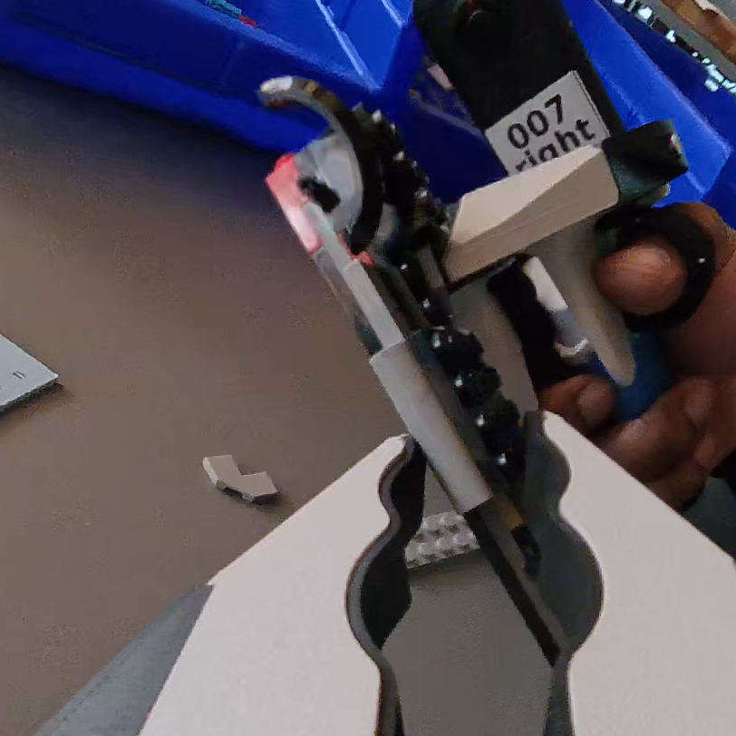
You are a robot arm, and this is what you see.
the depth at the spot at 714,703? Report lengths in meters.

roughly 0.068 meters

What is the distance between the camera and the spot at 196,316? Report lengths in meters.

roughly 0.266 meters

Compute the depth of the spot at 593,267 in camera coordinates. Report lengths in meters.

roughly 0.198 meters

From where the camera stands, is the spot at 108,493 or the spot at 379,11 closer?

the spot at 108,493

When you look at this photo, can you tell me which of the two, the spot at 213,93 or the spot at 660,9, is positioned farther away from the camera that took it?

the spot at 660,9

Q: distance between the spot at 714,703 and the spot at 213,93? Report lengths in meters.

roughly 0.314 meters

